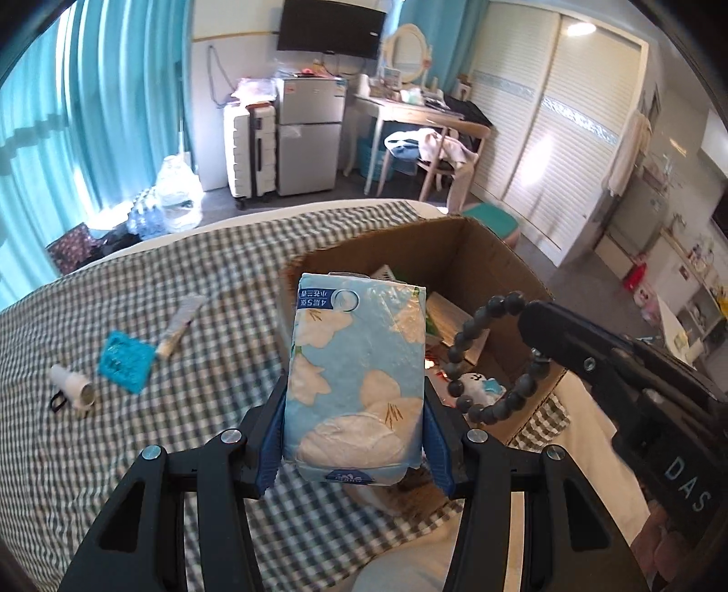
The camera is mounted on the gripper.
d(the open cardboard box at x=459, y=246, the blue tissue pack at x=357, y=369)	0.33 metres
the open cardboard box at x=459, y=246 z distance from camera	0.37 metres
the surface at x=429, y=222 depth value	0.31 metres
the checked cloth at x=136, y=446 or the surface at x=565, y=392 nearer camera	the checked cloth at x=136, y=446
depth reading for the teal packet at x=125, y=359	0.29 metres
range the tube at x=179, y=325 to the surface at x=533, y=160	2.38 metres
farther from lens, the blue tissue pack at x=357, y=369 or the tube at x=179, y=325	the tube
